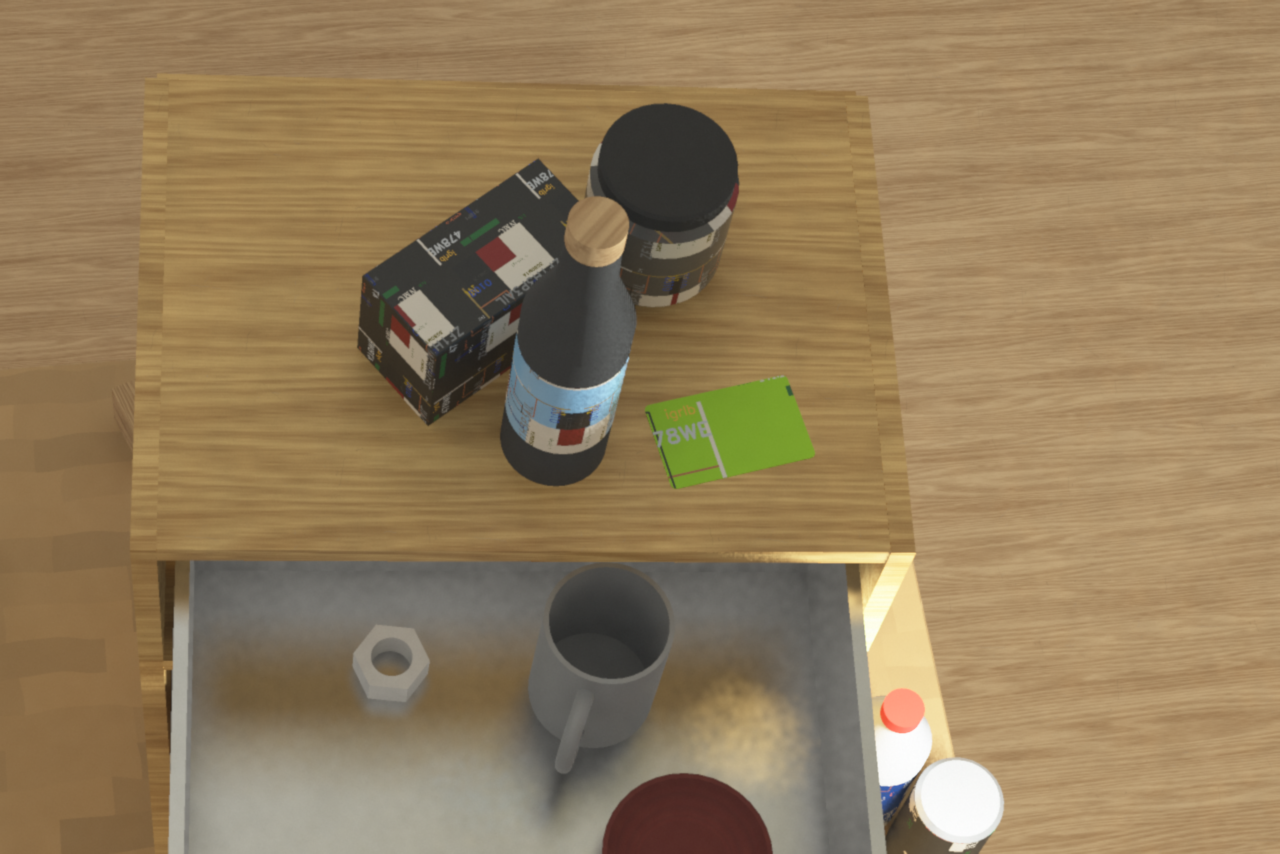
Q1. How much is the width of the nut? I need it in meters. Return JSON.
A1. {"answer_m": 0.04}

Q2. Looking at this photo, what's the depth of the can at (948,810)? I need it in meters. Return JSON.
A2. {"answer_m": 2.08}

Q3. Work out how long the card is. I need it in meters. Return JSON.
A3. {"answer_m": 0.08}

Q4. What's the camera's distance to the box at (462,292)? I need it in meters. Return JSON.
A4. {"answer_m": 1.55}

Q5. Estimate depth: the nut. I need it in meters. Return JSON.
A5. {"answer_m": 1.69}

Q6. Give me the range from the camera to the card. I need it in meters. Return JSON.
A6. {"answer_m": 1.62}

